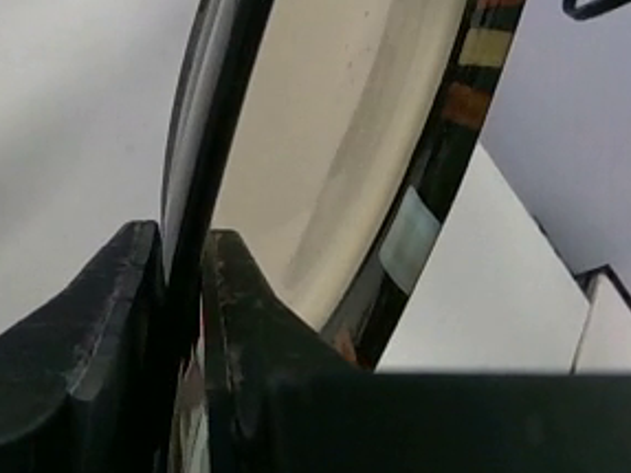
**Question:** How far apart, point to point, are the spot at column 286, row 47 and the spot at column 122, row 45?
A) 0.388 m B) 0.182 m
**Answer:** A

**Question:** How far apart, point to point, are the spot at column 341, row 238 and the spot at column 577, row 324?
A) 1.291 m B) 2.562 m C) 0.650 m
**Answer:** C

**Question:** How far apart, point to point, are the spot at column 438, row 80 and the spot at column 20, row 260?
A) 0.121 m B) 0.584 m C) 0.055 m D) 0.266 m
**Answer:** D

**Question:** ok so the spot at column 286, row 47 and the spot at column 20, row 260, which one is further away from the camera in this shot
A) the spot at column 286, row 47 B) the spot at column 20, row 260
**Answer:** B

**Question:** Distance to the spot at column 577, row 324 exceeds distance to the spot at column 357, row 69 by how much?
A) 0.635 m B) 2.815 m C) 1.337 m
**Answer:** A

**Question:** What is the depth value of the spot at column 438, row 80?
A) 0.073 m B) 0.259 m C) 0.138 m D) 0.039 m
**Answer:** B

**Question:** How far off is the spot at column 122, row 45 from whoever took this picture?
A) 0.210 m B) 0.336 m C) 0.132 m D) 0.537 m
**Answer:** D

